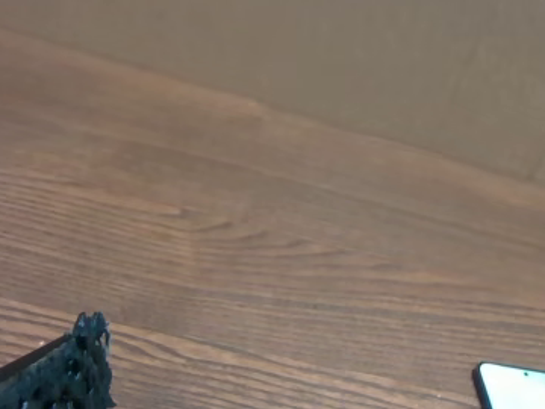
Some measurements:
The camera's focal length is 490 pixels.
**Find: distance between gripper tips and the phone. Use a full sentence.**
Measured at the fingertips, my distance to the phone is 28 cm.

